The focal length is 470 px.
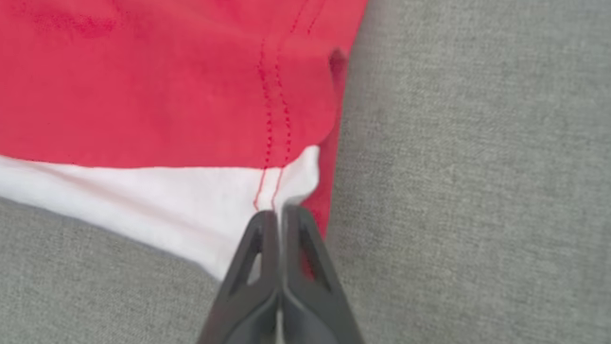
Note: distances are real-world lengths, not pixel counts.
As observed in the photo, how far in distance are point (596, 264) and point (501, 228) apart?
0.086 feet

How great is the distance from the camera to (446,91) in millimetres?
164

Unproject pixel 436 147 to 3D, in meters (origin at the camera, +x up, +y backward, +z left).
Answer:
(0.008, -0.158, -0.043)

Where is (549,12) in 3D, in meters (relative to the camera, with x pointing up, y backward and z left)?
(0.054, -0.163, -0.083)

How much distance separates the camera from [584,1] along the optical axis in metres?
0.161

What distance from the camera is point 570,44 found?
0.516ft

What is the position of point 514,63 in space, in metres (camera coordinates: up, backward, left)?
(0.036, -0.160, -0.069)

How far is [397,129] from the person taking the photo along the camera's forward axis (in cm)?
16.4

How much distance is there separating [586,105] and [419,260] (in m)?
0.071

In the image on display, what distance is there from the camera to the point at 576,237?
0.139m

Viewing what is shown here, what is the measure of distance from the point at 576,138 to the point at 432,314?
0.228 ft

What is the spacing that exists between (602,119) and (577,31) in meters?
0.032

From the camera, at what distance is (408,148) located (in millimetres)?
161

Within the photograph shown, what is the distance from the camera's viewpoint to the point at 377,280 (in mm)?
153

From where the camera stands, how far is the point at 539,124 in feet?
0.497

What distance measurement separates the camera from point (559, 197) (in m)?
0.143
